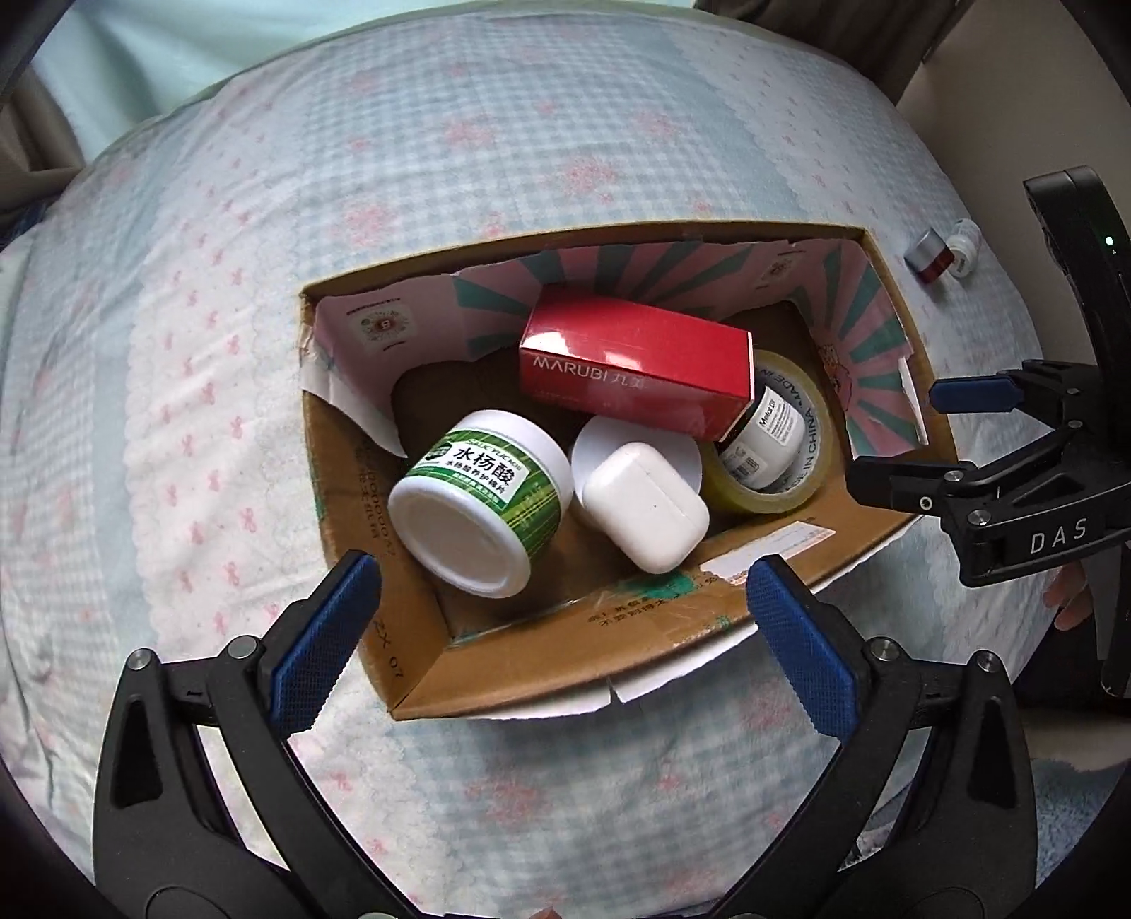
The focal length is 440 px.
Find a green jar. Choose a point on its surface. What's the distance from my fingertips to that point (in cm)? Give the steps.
Where the fingertips would meet: at (564, 547), depth ≈ 13.1 cm
Green jar: at (480, 502), depth ≈ 15.6 cm
Forward = object depth - fingertip depth = 15.6 - 13.1 = 2.5 cm
Right of the fingertips ≈ -3.1 cm
Down from the fingertips ≈ -0.9 cm
Distance = √(forward² + right² + down²) = √(2.5² + (-3.1)² + (-0.9)²) = 4.1 cm
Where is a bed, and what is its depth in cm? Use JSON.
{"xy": [212, 353], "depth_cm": 23.0}
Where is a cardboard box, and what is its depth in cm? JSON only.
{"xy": [565, 658], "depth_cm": 15.1}
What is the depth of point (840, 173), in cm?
34.9
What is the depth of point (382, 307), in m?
0.18
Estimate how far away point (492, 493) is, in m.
0.16
